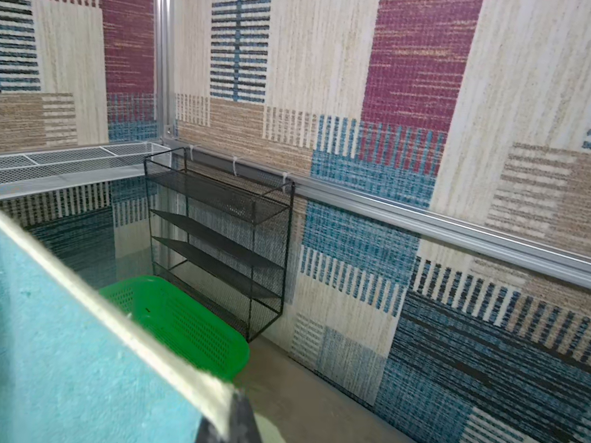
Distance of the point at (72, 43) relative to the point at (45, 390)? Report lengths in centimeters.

Best guess: 71.4cm.

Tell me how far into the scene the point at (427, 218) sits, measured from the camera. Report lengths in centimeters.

I'd estimate 57.8cm.

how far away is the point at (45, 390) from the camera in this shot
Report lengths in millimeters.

The camera is 163mm from the point at (45, 390).

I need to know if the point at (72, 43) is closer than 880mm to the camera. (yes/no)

Yes

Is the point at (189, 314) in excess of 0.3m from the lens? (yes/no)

Yes

